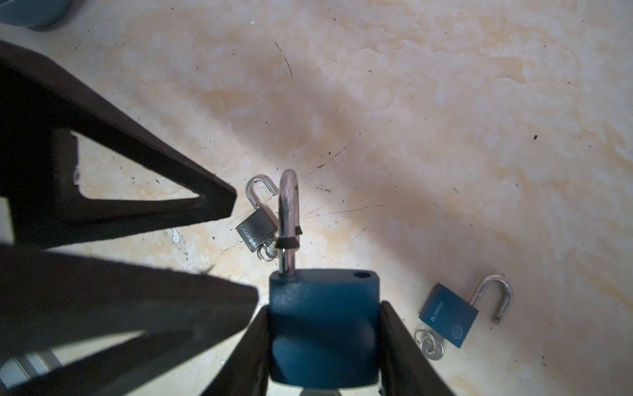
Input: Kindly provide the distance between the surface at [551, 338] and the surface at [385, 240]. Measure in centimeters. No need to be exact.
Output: approximately 16 cm
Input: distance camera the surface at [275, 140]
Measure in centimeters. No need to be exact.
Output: approximately 24 cm
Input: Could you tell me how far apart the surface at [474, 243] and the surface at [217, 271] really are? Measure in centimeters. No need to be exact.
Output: approximately 25 cm
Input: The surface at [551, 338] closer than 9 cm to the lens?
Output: no
